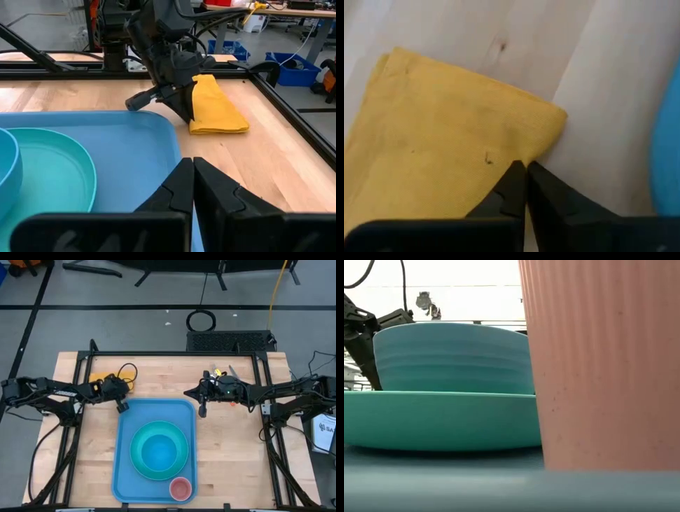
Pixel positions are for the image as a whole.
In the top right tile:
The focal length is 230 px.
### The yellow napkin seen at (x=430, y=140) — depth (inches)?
5 in

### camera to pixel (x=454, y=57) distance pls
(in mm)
135 mm

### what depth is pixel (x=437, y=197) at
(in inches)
4 in

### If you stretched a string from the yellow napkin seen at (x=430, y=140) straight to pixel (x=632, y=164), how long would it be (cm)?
10 cm

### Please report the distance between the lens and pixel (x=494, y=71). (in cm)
13 cm

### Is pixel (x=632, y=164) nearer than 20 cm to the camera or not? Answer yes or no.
yes

